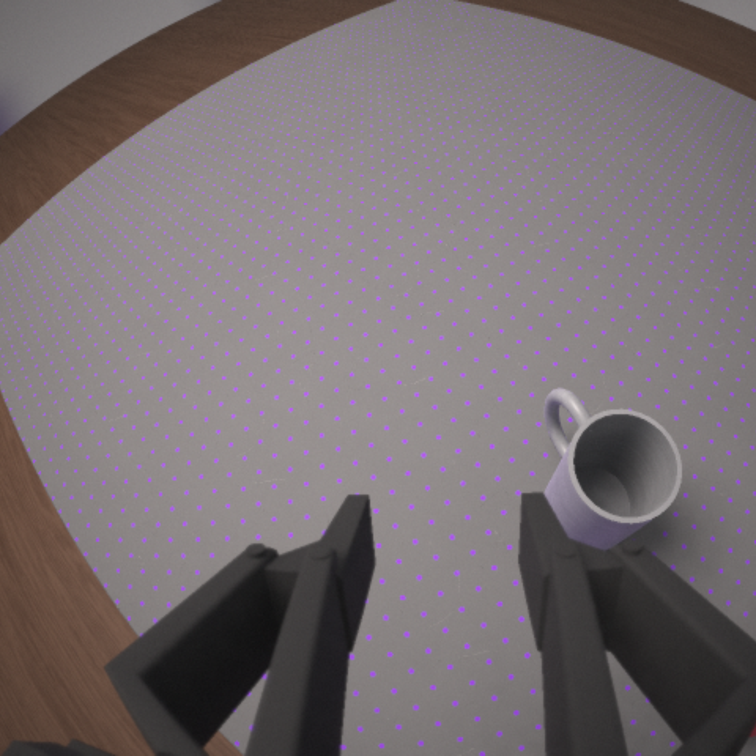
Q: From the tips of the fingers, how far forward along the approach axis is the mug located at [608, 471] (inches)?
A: Approximately 7.3 inches.
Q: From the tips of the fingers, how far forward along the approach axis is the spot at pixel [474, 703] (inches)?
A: Approximately 3.3 inches.
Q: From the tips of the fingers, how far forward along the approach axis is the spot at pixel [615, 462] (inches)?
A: Approximately 6.8 inches.
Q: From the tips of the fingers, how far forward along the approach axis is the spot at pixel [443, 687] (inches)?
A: Approximately 3.6 inches.
